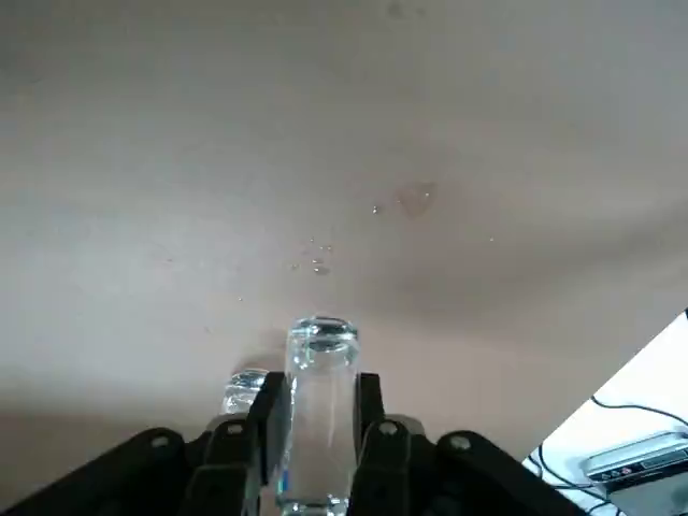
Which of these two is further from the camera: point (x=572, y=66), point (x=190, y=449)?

point (x=572, y=66)

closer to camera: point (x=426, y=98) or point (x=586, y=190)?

point (x=426, y=98)

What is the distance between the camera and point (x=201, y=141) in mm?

roughly 275 mm

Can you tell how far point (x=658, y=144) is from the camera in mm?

roughly 282 mm

